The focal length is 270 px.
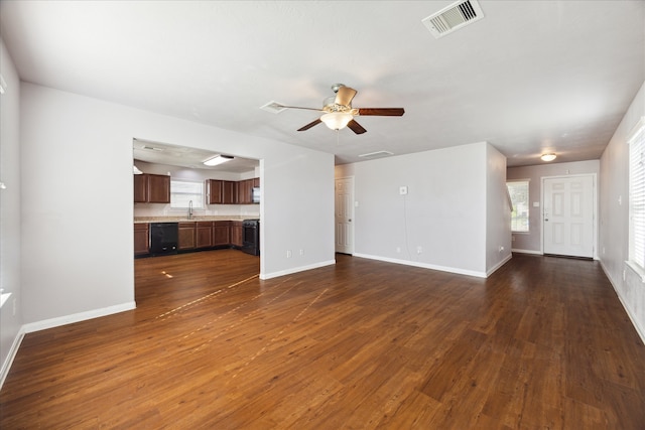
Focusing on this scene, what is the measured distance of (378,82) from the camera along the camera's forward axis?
2.53m

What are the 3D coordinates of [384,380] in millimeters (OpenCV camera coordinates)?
(450, 1201, 1938)

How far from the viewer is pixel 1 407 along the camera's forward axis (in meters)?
1.64

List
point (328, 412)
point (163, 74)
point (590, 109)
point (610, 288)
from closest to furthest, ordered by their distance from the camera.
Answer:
point (328, 412) → point (163, 74) → point (590, 109) → point (610, 288)

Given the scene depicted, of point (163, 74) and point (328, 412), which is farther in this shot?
point (163, 74)

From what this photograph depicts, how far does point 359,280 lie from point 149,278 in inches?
144

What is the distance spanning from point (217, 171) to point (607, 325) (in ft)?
28.9

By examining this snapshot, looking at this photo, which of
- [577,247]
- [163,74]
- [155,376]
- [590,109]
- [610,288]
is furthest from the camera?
[577,247]

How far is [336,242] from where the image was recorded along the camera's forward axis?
744cm

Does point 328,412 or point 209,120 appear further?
point 209,120

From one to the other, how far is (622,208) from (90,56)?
20.0ft

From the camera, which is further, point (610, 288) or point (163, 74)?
point (610, 288)

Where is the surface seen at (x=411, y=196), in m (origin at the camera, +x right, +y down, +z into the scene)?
(1.93, -0.39, 5.76)

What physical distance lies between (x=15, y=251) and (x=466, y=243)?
19.9 feet

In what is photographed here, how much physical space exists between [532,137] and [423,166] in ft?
5.93

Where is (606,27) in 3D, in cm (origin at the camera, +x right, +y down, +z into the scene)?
(190, -125, 178)

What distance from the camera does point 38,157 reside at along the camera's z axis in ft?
8.84

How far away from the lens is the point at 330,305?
134 inches

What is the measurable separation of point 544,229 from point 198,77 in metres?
8.44

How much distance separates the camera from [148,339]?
2512mm

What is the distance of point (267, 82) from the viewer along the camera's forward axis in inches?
101

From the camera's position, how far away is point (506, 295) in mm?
3795

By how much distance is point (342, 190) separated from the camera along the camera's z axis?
7.22m
